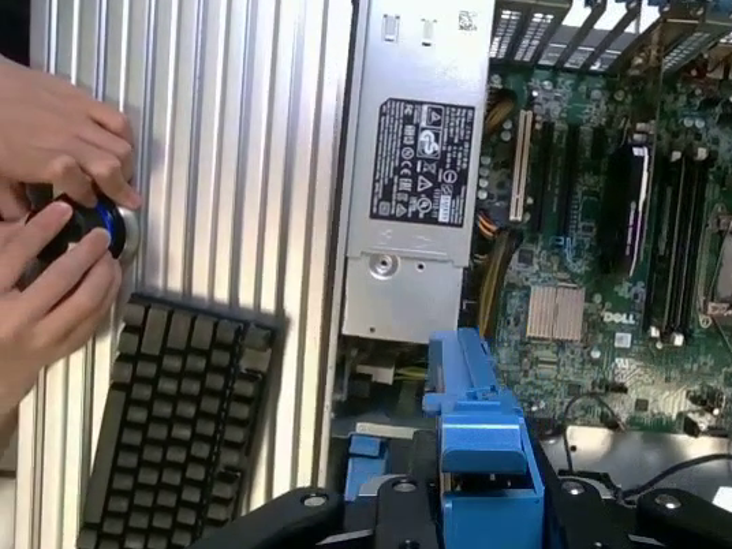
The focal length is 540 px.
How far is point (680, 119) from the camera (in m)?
0.434
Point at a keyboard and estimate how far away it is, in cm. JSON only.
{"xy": [191, 368], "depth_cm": 42.9}
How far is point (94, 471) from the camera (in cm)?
43.7
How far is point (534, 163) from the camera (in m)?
0.433
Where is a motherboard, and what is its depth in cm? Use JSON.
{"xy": [676, 210], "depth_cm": 42.0}
